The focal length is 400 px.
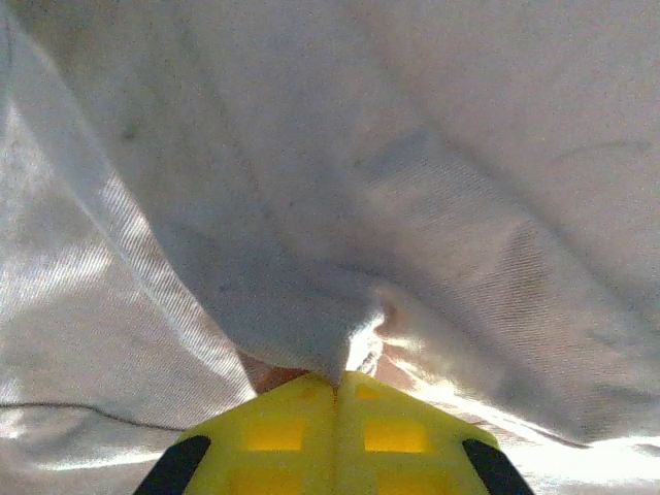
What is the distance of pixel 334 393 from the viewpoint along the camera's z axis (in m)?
0.079

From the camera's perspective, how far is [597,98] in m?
0.096

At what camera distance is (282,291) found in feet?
0.366

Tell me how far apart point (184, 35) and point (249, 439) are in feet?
0.291

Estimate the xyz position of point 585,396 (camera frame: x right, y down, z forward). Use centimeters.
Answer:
(8.1, 4.7, 12.5)

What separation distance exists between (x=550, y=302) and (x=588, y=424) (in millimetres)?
48

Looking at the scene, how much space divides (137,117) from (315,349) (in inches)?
2.87

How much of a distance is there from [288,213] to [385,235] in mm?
27

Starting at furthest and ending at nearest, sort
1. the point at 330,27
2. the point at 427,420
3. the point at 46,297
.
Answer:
the point at 46,297 → the point at 330,27 → the point at 427,420

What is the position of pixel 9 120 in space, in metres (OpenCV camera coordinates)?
(-0.081, -0.032, 0.101)

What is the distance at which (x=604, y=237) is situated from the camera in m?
0.110

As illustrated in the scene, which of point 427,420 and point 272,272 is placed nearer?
point 427,420

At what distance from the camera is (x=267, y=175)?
10.4cm

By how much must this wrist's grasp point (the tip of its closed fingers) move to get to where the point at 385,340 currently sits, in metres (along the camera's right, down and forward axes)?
(0.014, -0.008, 0.021)

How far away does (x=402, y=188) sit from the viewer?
0.105m

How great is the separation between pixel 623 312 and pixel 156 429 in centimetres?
15.8

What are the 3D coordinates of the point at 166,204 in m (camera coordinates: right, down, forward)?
(-0.043, -0.011, 0.105)

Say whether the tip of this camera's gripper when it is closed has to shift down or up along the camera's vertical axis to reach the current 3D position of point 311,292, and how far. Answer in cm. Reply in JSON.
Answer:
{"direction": "up", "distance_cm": 2.2}

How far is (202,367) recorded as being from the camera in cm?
12.9

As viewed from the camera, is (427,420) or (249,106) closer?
(427,420)

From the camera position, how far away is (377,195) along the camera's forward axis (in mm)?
105

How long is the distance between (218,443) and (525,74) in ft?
0.334

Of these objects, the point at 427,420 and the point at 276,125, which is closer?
the point at 427,420

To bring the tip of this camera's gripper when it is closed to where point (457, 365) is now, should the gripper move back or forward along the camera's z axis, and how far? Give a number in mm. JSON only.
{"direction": "forward", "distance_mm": 25}

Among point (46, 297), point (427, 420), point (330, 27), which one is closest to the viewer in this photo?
point (427, 420)

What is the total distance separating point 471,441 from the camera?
0.202ft

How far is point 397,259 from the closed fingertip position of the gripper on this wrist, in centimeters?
4.0
